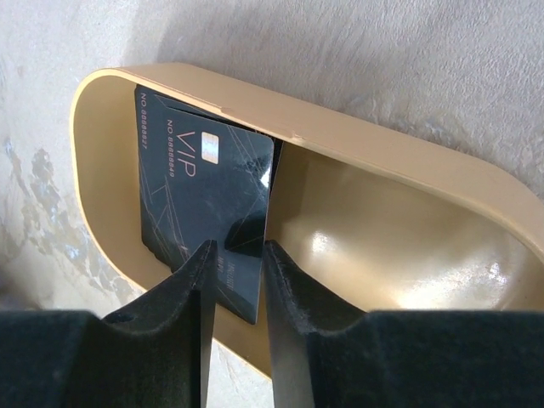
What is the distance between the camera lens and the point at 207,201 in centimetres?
14.9

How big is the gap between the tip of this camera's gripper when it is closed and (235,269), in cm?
1.1

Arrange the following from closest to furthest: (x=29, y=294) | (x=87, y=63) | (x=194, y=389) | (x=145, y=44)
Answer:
(x=194, y=389)
(x=145, y=44)
(x=87, y=63)
(x=29, y=294)

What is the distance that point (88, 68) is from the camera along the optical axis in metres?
0.202

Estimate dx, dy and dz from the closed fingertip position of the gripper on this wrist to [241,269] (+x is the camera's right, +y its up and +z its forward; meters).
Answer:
(0.000, -0.009, 0.002)

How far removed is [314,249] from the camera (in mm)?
163

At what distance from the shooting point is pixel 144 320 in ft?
0.226

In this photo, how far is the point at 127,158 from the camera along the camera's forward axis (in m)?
0.179

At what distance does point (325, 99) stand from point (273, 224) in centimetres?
6.1

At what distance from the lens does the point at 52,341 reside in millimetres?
31

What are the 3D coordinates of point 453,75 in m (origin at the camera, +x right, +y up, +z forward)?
(0.055, 0.039, 0.116)

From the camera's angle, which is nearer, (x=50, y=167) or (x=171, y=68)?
(x=171, y=68)

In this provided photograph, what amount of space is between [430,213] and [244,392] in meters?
0.175

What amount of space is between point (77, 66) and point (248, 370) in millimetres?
208

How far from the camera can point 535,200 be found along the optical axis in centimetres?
10.4

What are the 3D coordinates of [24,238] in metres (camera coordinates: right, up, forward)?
(-0.246, -0.034, 0.346)

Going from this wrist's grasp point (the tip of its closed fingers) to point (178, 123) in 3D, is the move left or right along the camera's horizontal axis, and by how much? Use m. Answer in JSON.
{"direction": "left", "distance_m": 0.023}

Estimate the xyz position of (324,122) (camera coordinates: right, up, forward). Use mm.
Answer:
(16, 25, 115)

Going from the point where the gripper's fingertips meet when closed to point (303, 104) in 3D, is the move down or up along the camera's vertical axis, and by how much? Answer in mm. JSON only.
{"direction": "up", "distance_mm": 52}

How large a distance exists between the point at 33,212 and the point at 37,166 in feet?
0.190

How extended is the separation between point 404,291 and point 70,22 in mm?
217

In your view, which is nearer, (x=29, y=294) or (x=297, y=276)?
(x=297, y=276)

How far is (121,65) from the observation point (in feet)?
0.611

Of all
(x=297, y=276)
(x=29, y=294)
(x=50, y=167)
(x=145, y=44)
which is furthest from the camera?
(x=29, y=294)

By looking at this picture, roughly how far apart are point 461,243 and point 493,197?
0.045 meters

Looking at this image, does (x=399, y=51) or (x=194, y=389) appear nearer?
(x=194, y=389)

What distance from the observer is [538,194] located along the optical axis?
0.383 feet
